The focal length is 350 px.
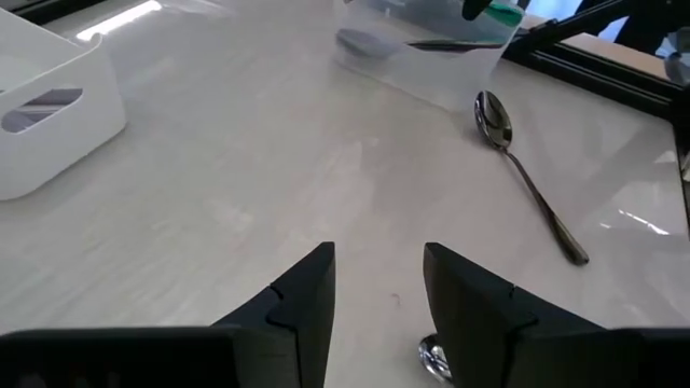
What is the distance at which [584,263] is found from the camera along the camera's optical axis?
0.990 ft

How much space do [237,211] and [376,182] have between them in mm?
128

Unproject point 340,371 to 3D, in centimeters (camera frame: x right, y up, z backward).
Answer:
(-0.5, -11.4, -22.7)

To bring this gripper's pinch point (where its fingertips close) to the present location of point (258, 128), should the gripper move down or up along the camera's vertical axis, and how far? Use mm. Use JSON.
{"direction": "up", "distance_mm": 89}

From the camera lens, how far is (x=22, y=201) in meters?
0.27

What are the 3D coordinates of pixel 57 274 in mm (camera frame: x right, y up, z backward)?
(-203, -54, -241)

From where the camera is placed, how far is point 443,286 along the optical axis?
8.9 centimetres

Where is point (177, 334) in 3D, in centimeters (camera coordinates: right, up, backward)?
(-1.8, -1.4, -3.6)

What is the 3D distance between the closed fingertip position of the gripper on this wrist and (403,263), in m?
0.18

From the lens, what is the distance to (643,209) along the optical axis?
35.3cm

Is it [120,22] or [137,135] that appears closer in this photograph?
[137,135]

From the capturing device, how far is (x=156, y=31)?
43.6cm

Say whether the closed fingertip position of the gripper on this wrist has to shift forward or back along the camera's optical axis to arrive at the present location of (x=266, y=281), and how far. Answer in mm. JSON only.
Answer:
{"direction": "forward", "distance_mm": 149}

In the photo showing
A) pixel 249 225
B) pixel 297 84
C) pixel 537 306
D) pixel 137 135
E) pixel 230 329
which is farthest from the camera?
pixel 297 84

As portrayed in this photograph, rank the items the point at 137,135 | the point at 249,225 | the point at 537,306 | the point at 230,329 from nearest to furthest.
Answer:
1. the point at 230,329
2. the point at 537,306
3. the point at 249,225
4. the point at 137,135

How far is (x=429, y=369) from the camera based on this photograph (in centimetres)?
22.7

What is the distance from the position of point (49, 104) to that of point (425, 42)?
0.38 m

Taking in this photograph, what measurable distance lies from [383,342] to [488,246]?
0.423ft

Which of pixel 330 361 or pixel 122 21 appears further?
pixel 122 21

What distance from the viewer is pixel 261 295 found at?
0.233 ft

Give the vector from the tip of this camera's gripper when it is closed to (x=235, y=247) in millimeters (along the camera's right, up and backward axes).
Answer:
(-98, -20, -162)

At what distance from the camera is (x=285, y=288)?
0.243 feet

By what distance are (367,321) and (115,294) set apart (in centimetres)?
17.5

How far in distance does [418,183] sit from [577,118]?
0.853 feet

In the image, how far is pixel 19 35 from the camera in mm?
297

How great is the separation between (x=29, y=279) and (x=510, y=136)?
44.2cm

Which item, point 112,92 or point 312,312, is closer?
point 312,312
